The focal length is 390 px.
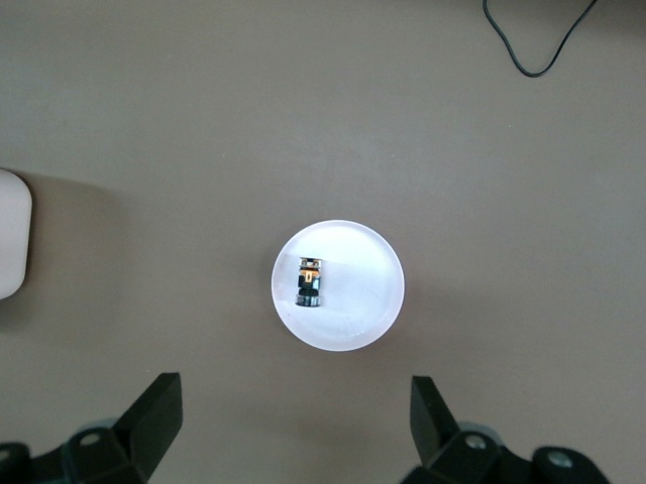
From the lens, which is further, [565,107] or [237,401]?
[237,401]

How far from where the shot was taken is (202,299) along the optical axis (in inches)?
22.99

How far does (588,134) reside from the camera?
0.519 metres

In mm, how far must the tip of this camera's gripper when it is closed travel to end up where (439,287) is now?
425

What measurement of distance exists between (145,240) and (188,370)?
0.208 metres

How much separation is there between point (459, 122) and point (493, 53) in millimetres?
100

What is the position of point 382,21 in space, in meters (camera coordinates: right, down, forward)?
(0.077, -0.304, 0.530)

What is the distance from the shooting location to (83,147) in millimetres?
580

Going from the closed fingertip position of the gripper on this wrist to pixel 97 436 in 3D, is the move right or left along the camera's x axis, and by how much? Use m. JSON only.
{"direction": "left", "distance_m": 0.053}

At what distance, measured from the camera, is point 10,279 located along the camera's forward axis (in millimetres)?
559

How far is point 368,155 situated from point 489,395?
1.261 feet

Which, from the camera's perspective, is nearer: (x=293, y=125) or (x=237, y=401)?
(x=293, y=125)

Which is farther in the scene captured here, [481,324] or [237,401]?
[237,401]

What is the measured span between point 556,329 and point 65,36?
824 mm

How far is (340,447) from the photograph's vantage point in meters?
0.583

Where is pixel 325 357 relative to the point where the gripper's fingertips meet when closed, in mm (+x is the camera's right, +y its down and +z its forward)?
(11, 108, 411)

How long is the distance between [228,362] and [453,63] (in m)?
0.536

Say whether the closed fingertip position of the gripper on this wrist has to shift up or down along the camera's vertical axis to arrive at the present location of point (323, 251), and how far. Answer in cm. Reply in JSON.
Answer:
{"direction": "up", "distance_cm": 4.9}

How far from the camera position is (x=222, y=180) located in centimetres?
56.6

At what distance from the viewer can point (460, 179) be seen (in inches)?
21.19

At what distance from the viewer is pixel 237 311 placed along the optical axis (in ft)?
1.905

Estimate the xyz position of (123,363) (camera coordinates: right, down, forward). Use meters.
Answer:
(-0.314, 0.186, 0.603)

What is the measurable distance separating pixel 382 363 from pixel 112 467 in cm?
50.6

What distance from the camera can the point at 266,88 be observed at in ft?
1.804

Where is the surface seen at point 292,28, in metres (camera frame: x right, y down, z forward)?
(-0.046, -0.300, 0.540)
